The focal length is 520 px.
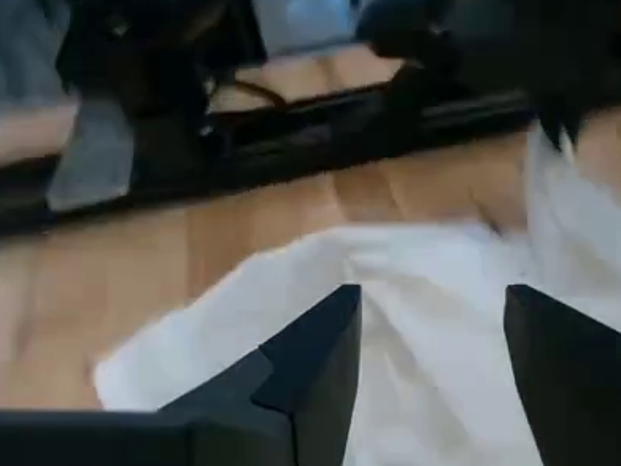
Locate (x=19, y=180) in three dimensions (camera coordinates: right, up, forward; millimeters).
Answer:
(-180, 33, 353)

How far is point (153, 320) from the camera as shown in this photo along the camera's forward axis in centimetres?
27.7

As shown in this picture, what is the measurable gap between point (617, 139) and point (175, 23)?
28.8 centimetres

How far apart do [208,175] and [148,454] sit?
12.18 inches

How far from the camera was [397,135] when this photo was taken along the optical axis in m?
0.342

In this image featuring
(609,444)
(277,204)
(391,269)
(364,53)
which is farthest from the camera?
(364,53)

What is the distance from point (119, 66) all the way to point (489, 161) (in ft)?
0.743

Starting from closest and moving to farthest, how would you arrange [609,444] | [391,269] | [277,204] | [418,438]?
[609,444] < [418,438] < [391,269] < [277,204]

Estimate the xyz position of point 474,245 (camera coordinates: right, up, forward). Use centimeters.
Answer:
(8.7, -0.7, 26.5)

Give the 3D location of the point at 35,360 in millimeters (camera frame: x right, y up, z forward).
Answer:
(-130, -61, 271)

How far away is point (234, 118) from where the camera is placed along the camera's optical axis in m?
0.357

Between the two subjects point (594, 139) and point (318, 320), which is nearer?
point (318, 320)

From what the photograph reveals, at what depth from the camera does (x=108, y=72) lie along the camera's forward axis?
0.298 m

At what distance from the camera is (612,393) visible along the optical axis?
0.060 meters

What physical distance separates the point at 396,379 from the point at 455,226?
98 millimetres

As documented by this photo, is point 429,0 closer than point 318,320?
No

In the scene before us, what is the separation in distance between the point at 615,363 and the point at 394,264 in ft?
0.649

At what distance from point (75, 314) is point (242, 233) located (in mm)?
94

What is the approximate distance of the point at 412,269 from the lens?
0.259 meters

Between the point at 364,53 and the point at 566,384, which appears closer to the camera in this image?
the point at 566,384

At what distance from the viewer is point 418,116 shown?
0.341 m

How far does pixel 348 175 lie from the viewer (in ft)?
1.105

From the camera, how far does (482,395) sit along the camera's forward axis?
0.217 m
